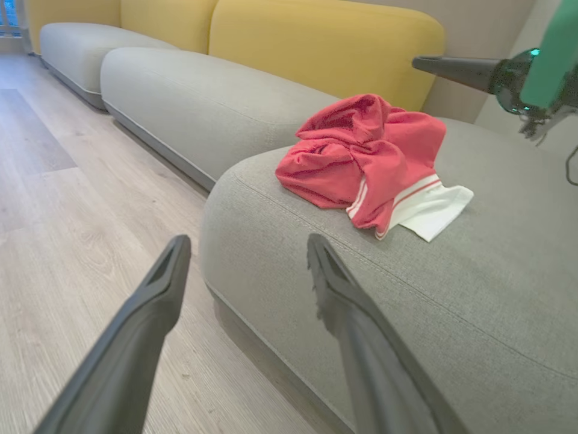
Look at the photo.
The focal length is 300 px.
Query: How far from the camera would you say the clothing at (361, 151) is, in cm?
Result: Its depth is about 39.0 cm.
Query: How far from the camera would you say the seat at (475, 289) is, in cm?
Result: Its depth is about 33.2 cm.
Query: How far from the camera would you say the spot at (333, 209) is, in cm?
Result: Its depth is about 40.7 cm.
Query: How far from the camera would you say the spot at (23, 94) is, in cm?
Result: Its depth is about 146.2 cm.
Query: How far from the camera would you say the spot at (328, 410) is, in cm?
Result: Its depth is about 44.1 cm.
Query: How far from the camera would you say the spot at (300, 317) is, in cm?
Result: Its depth is about 40.7 cm.
